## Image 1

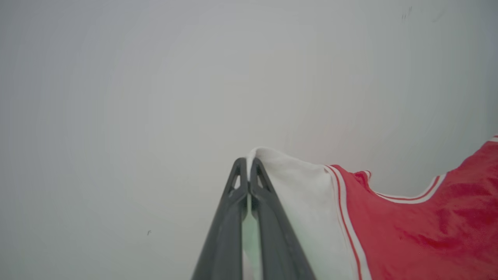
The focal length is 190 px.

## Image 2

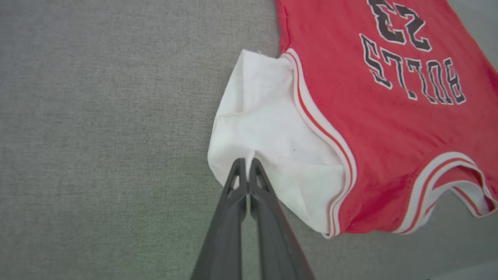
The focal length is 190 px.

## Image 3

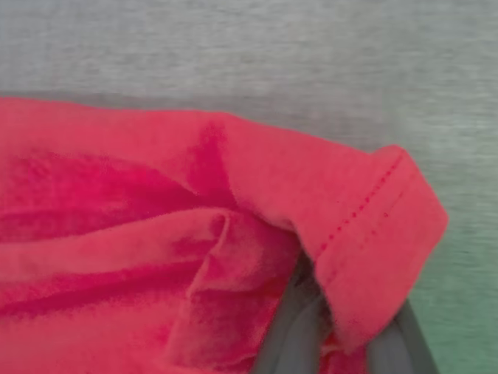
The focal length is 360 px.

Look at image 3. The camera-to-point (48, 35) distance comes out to 149 millimeters.
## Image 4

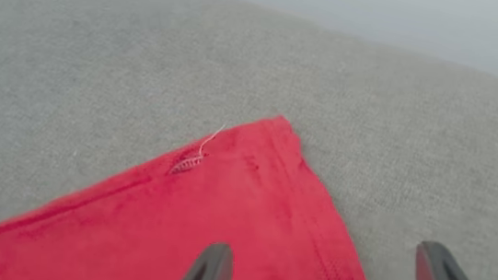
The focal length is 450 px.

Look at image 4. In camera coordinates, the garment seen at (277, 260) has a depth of 251 millimeters.
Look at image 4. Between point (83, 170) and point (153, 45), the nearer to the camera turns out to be point (83, 170).
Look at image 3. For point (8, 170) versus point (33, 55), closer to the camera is point (8, 170).
